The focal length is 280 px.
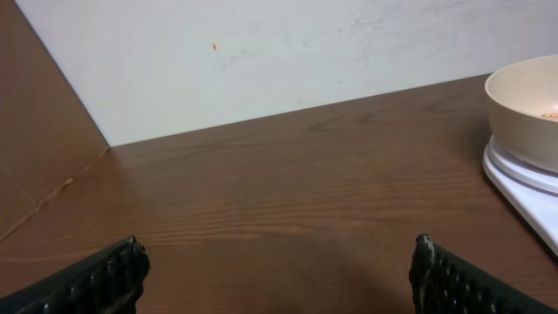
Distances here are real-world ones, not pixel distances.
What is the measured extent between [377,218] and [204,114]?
1.508 feet

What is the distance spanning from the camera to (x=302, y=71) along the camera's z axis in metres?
0.57

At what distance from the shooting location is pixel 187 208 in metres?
0.40

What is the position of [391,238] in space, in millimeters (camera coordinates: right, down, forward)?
(110, 81, 282)

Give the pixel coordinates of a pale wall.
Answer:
(306,52)

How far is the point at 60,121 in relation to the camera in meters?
0.59

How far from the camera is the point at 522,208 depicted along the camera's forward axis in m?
0.25

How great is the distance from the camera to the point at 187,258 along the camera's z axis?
324 millimetres

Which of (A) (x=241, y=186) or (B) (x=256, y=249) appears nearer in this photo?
(B) (x=256, y=249)

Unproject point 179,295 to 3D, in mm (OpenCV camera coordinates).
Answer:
(-103, 139, 284)

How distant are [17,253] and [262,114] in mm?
469

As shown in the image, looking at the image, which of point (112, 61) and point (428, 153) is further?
point (112, 61)

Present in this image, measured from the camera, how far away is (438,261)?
84mm

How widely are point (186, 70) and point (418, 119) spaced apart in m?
0.46

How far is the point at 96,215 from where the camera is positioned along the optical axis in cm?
44.5

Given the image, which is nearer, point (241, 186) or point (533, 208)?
point (533, 208)

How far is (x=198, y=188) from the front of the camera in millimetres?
442

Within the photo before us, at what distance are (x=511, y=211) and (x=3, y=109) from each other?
756mm

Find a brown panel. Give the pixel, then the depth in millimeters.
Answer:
(35, 131), 535 millimeters
